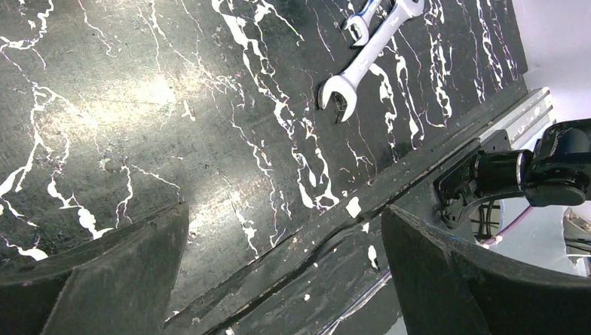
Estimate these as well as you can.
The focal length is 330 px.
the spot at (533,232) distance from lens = 55.9cm.
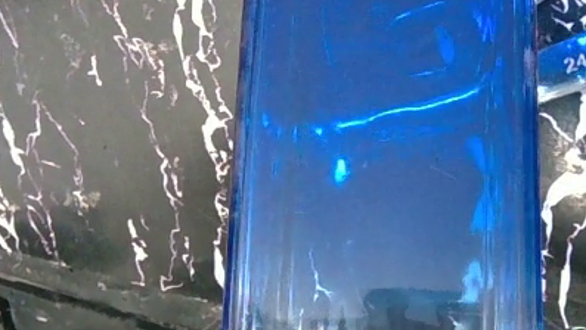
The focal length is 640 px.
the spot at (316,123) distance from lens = 12.6cm.
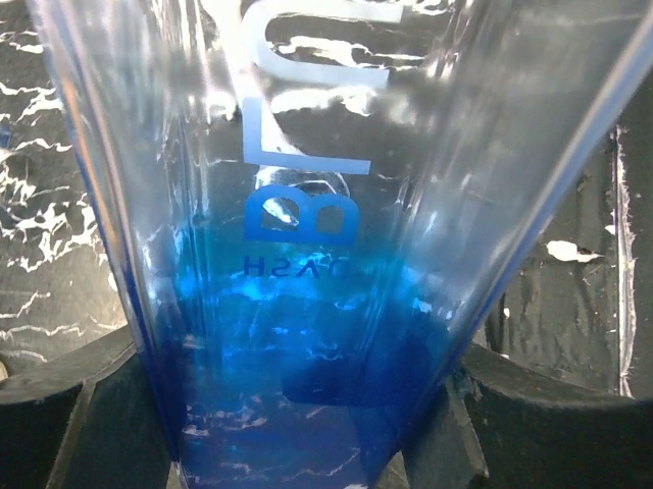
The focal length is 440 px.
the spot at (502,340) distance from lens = 26.7cm.
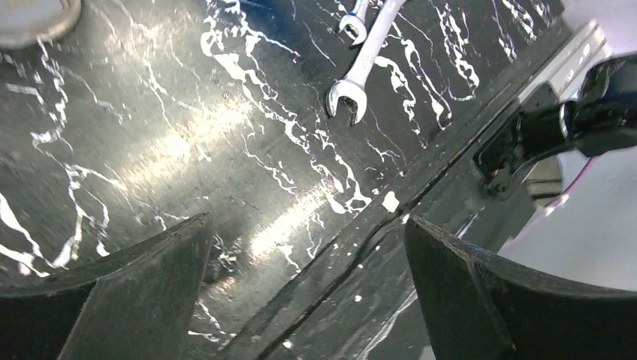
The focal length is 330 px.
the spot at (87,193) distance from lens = 23.3cm.
